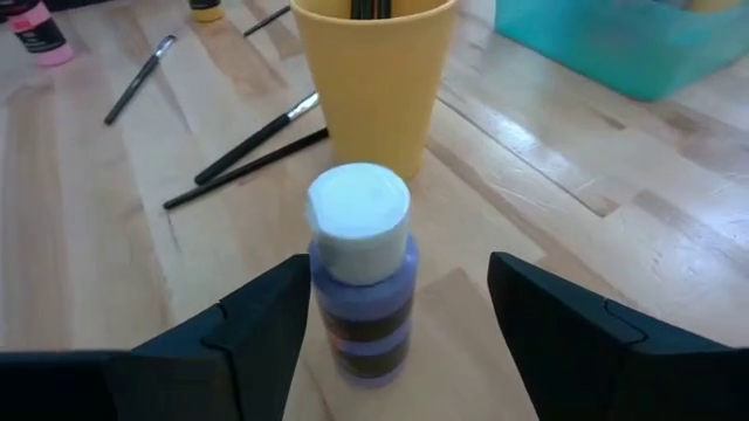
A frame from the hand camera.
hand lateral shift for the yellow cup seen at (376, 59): left 9 mm
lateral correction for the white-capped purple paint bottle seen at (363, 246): left 13 mm
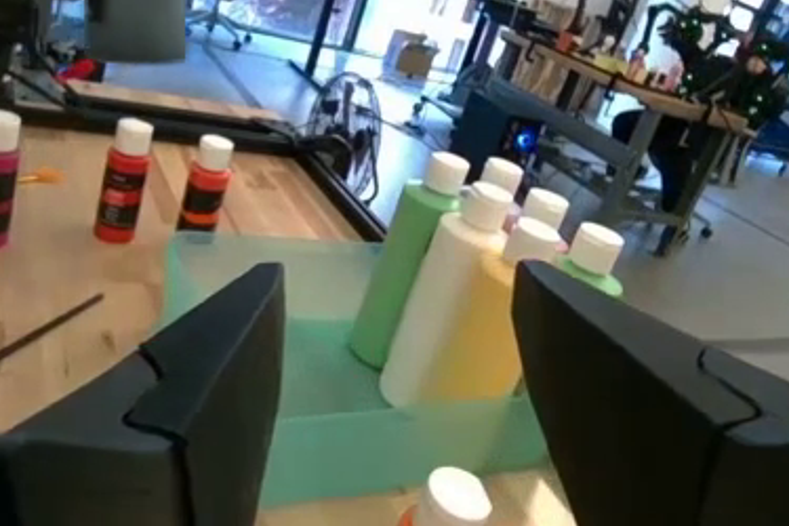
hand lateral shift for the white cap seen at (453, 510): right 29 mm
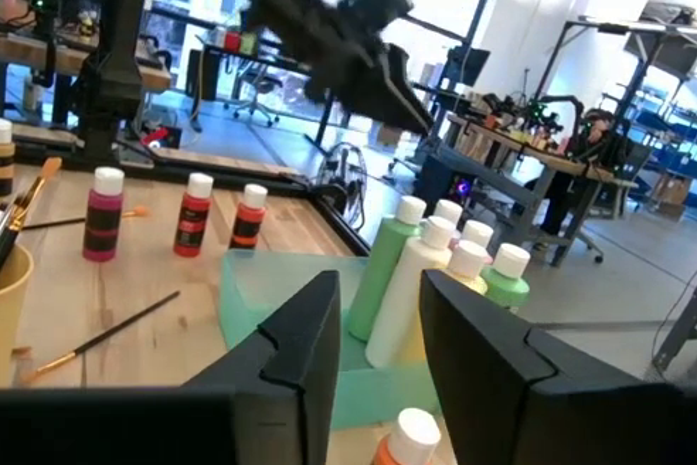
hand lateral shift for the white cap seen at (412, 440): right 27 mm
